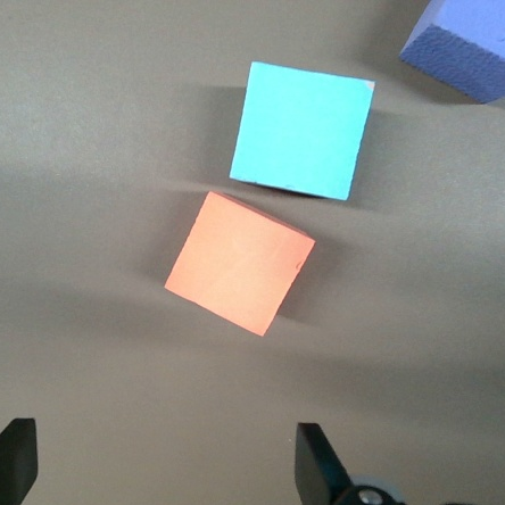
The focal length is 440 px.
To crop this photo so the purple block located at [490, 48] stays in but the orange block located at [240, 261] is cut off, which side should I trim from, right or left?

Left

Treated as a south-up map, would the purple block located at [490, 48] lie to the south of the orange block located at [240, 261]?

Yes

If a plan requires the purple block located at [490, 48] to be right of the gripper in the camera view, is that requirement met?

Yes

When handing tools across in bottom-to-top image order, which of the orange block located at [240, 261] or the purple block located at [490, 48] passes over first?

The orange block

